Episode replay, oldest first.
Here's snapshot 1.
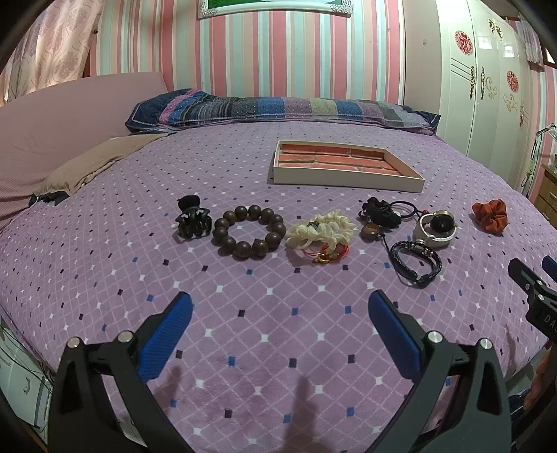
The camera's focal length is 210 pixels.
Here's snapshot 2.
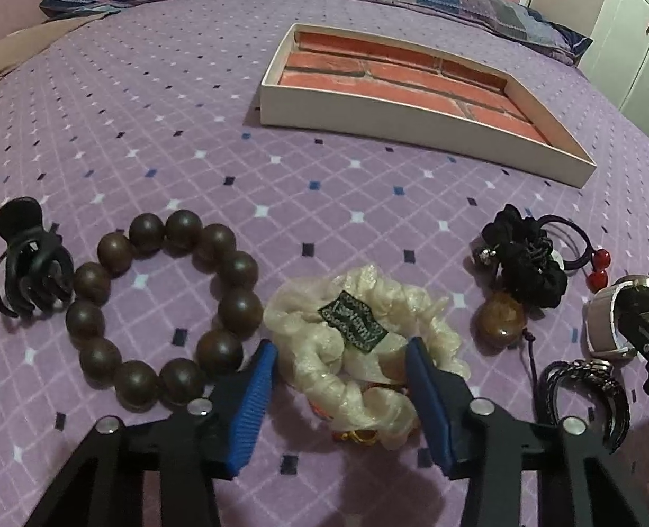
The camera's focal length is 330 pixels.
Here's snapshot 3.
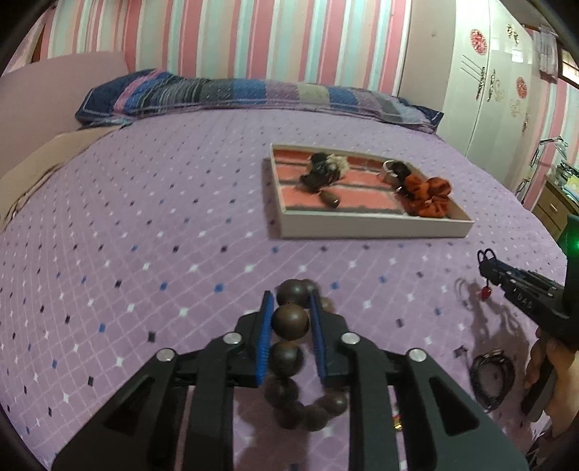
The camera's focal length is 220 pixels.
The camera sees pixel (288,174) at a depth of 38 cm.
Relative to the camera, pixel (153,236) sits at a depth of 23 cm.
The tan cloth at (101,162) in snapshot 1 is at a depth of 63 cm.
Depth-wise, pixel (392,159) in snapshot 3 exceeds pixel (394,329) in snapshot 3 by 28 cm.
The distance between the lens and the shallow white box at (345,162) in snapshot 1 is 53 cm.
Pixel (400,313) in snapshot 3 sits 18 cm from the camera.
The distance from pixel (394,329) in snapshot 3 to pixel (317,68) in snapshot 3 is 180 cm.
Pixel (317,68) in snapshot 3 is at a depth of 133 cm.
